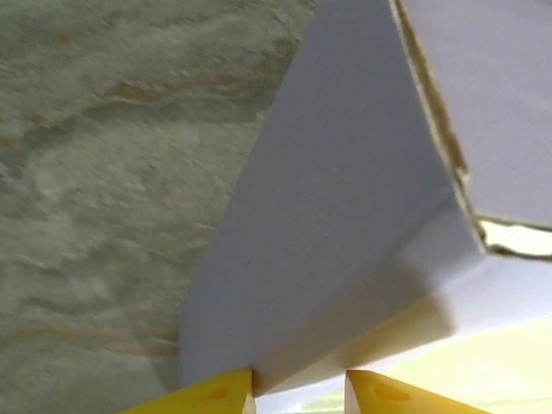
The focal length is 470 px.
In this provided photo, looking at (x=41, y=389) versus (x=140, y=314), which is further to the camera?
(x=140, y=314)

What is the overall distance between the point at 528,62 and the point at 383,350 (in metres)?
0.052

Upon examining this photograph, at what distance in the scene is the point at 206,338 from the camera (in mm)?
131

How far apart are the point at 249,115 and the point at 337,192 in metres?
0.167

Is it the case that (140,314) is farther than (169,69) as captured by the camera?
No

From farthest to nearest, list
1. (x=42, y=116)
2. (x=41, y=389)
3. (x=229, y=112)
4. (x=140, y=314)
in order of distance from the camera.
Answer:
(x=229, y=112) → (x=42, y=116) → (x=140, y=314) → (x=41, y=389)

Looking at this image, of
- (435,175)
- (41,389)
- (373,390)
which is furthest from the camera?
(41,389)

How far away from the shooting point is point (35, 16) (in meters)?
0.221

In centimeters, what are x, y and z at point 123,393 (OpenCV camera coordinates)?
(-4.9, 6.0, 15.0)

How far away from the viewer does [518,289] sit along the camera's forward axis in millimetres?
59

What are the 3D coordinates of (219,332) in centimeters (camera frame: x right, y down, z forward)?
(-1.4, 3.2, 12.0)

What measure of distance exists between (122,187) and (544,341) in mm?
198

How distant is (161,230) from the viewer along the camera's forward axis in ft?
0.603

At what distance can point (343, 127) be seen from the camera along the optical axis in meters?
0.070

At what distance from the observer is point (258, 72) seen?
0.248 m

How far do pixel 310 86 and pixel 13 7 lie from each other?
199mm

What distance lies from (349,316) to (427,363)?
5.31 inches

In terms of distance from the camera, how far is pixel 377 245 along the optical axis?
0.059 m

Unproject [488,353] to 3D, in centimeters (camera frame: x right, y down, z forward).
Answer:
(9.1, 6.3, 19.4)

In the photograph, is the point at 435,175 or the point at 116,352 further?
the point at 116,352

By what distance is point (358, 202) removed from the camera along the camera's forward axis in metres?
0.064

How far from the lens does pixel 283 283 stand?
8.6 centimetres

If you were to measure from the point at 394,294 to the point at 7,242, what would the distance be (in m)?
0.149
